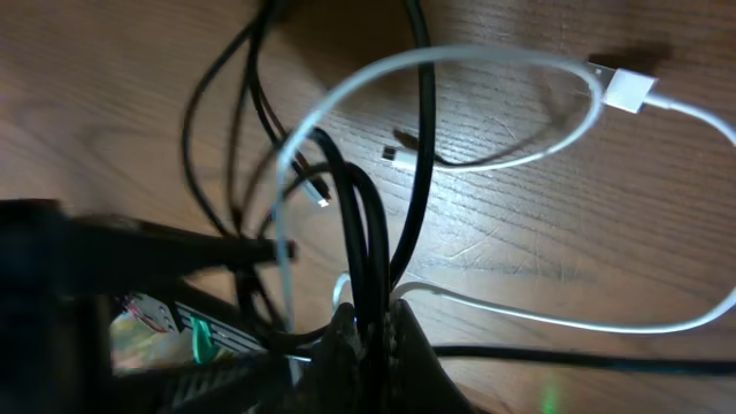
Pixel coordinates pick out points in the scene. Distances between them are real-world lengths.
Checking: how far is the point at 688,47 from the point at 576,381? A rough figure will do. Approx. 23cm
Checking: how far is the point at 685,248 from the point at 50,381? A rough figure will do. Approx. 25cm
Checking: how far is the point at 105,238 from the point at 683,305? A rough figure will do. Approx. 26cm
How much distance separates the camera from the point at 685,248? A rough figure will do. Approx. 18cm
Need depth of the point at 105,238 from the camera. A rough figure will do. Approx. 11cm
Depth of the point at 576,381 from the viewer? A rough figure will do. Approx. 26cm
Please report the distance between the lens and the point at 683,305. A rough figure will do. Approx. 20cm
